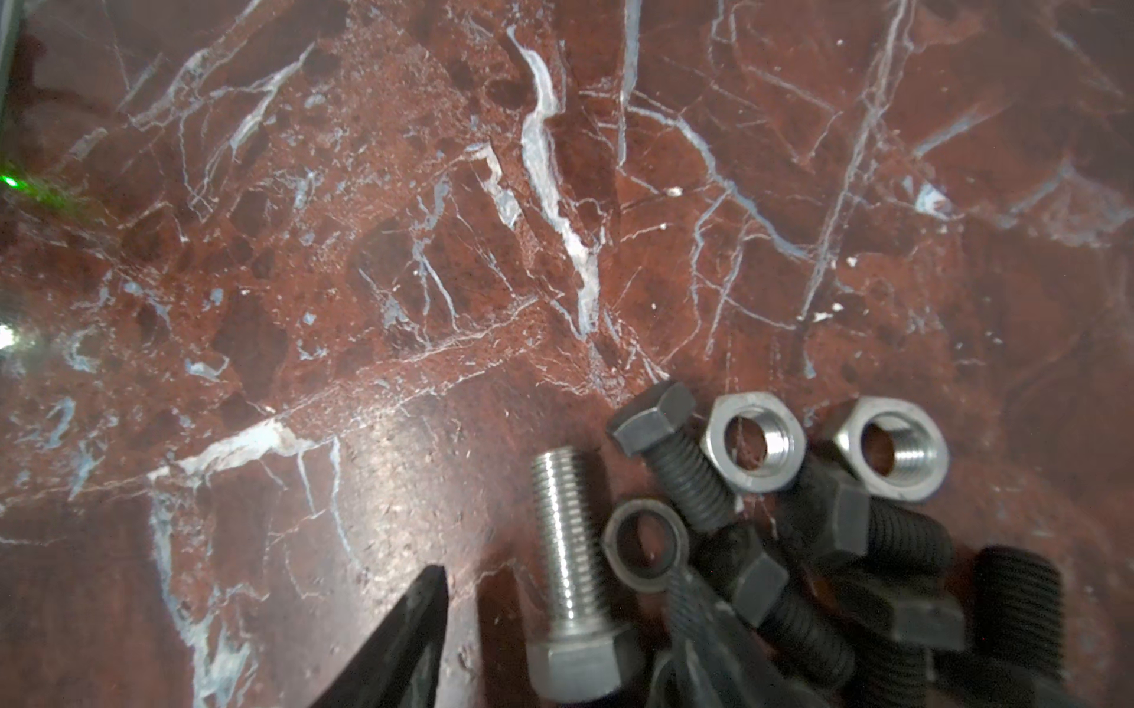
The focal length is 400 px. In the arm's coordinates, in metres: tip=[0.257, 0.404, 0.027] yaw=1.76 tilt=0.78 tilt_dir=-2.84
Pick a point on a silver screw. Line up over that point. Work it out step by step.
Silver screw: pixel (571, 551)
Going straight down, the gripper lands at: (548, 583)
Offset right in the picture ~ 0.006 m
Offset up in the picture ~ 0.006 m
Picture right, in the arm's axes = (cos(yaw), sin(yaw)) = (cos(1.76), sin(1.76)) = (-0.188, 0.982)
Picture up, in the arm's axes = (-sin(yaw), cos(yaw)) = (-0.982, -0.188)
Move = offset right * picture right + offset up * picture up = 0.006 * (-0.188, 0.982) + 0.006 * (-0.982, -0.188) = (-0.007, 0.005) m
Goal = tip + move = (0.257, 0.404) + (-0.007, 0.005) = (0.250, 0.409) m
Length of the move = sqrt((-0.007)**2 + 0.005**2) = 0.009 m
Lined up already (within 0.02 m)? 0.009 < 0.02, so yes
